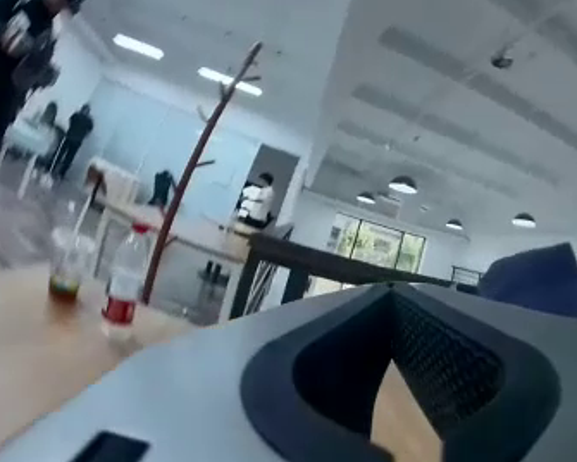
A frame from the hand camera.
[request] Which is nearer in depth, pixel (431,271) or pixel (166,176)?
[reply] Pixel (166,176)
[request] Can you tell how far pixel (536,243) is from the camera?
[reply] 4.74 meters
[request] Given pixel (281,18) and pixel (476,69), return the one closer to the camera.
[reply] Pixel (476,69)
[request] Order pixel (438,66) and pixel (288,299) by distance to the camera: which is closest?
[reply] Pixel (288,299)
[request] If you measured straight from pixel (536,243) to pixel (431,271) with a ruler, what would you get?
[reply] 2.99 meters
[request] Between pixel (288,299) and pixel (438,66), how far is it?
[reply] 3.53 meters
